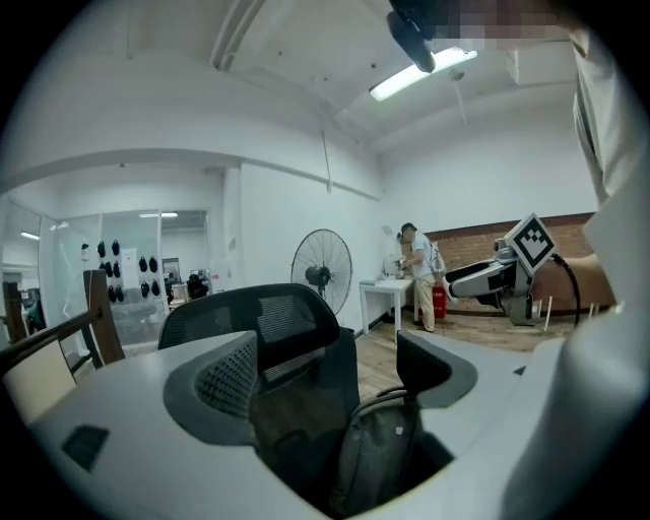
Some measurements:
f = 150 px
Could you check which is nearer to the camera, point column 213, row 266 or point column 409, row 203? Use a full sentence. Out of point column 213, row 266 and point column 409, row 203, closest to the camera is point column 213, row 266.
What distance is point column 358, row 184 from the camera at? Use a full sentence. The depth of point column 358, row 184 is 7.2 feet.
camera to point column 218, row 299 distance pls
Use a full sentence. The depth of point column 218, row 299 is 0.8 feet.
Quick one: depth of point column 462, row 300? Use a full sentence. Seen from the camera, point column 462, row 300 lies at a depth of 6.6 feet.
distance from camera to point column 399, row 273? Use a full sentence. The depth at point column 399, row 273 is 7.5 feet.
